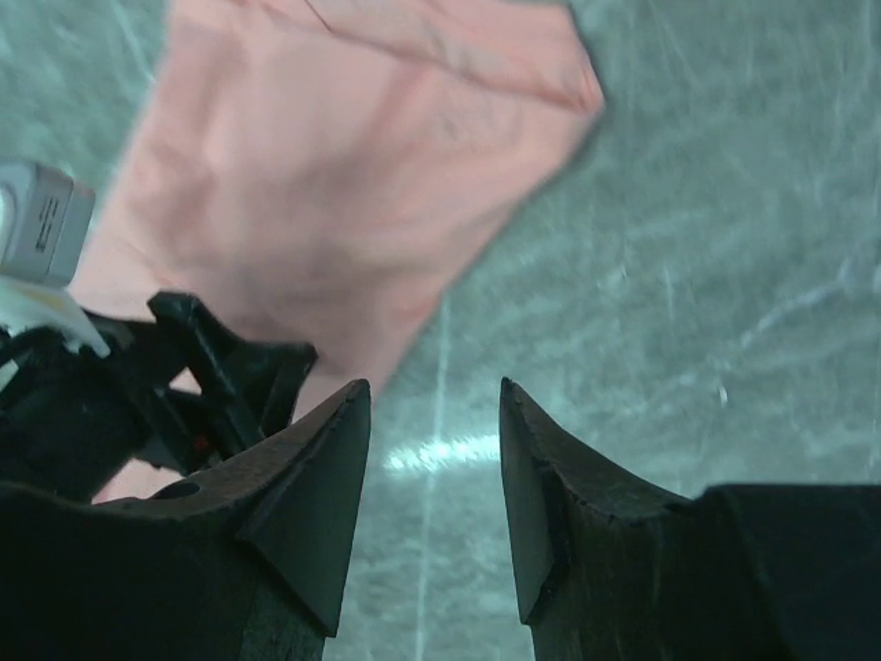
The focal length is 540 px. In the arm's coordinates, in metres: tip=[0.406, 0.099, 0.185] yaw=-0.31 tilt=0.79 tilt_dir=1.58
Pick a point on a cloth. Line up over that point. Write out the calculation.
Cloth: pixel (332, 152)
Where the gripper would land: (534, 323)
Error right in the image ≈ -0.121 m
Error up in the image ≈ 0.100 m
Image right, in the arm's axes = (cos(yaw), sin(yaw)) = (cos(-0.31), sin(-0.31)) = (0.952, -0.305)
Image up, in the arm's axes = (-sin(yaw), cos(yaw)) = (0.305, 0.952)
Move = error right × image right + error up × image up = -0.121 × (0.952, -0.305) + 0.100 × (0.305, 0.952) = (-0.085, 0.132) m
New position = tip + move = (0.406, 0.099) + (-0.085, 0.132) = (0.321, 0.231) m
Length of the move = √((-0.085)² + 0.132²) = 0.157 m
Lined up to begin with (within 0.02 m)? 0.157 ≥ 0.02, so no
